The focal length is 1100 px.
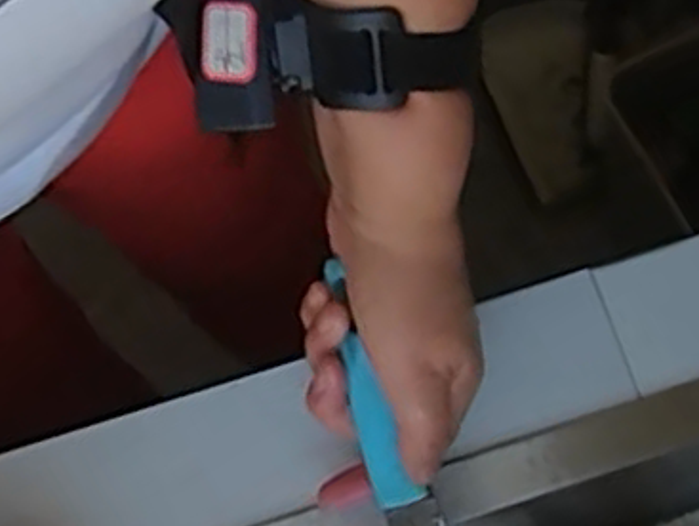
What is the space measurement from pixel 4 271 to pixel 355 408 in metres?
0.321

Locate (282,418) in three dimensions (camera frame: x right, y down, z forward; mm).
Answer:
(-27, 66, 481)

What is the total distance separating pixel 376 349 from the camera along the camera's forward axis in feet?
1.375

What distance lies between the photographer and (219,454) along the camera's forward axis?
1.593ft

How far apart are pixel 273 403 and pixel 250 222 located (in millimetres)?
262

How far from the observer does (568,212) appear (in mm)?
1329

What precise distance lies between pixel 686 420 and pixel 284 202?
0.330 metres

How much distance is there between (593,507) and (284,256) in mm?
267

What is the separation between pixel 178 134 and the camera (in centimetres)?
64.3

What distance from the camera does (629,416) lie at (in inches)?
19.02

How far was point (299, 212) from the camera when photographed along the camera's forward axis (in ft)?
2.401

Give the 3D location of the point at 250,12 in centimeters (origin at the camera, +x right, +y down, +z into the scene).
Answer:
(-3.5, -9.1, 40.5)

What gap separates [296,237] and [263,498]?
297mm

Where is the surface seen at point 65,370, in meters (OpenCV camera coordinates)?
(-0.180, 0.069, 0.747)

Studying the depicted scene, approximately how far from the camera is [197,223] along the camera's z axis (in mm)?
725

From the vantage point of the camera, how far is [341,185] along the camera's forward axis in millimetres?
428

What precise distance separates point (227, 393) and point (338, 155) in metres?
0.131

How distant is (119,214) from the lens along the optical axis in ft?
2.346
